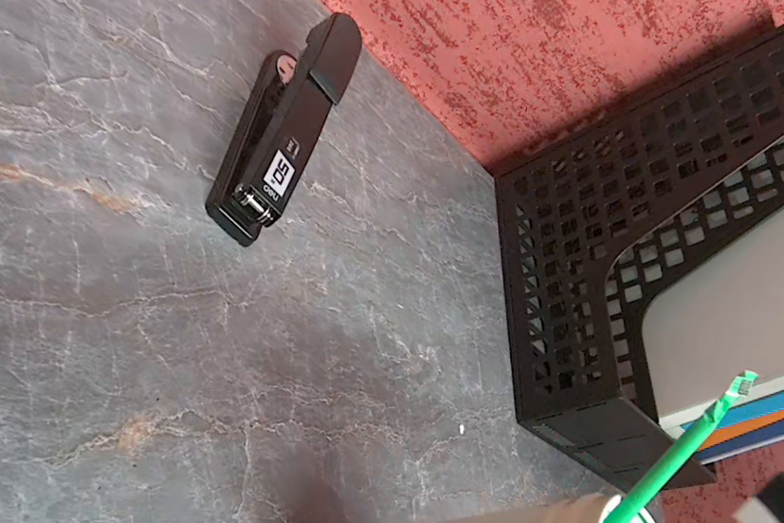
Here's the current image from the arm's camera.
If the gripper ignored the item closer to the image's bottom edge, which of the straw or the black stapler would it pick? the black stapler
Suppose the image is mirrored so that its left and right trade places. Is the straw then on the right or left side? left
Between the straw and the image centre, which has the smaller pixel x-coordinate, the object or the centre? the centre
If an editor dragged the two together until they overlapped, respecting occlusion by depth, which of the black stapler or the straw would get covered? the black stapler
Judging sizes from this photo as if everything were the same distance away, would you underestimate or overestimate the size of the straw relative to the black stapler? overestimate
